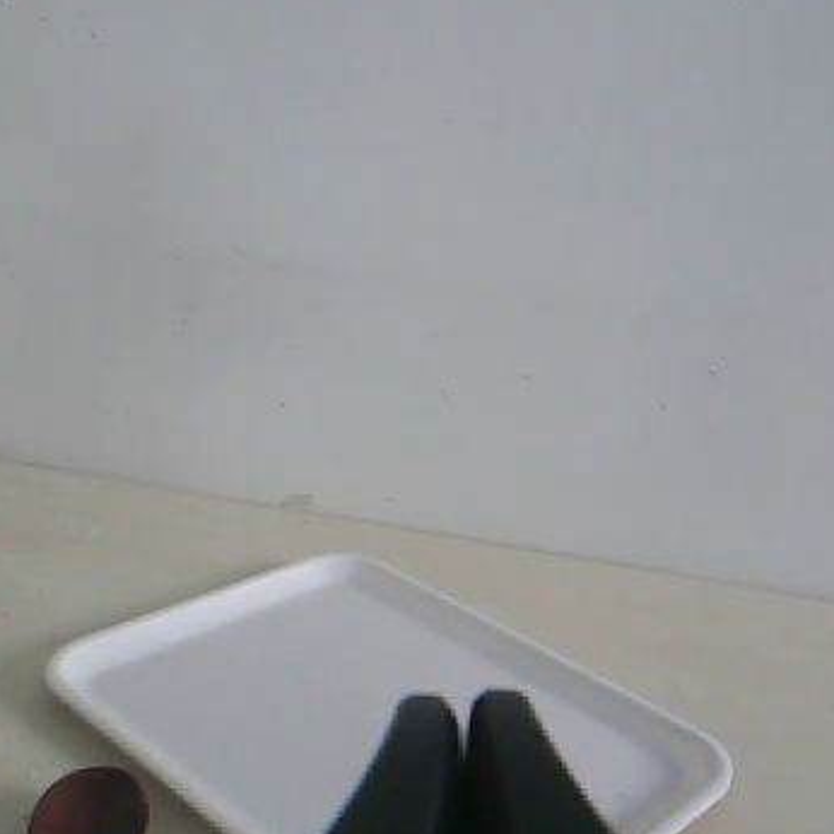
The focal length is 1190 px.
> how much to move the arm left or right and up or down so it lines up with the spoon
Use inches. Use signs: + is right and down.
-5.3, 7.9
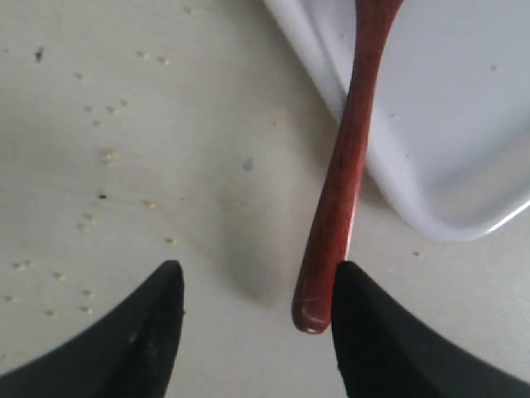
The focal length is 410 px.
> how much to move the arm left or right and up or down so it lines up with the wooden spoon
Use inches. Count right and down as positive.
0.9, -0.3
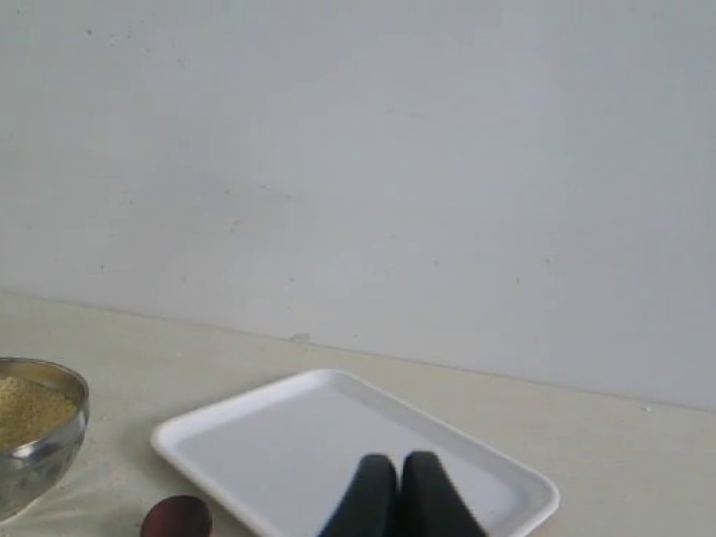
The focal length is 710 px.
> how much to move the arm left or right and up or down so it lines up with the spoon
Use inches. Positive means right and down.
-5.3, 7.9
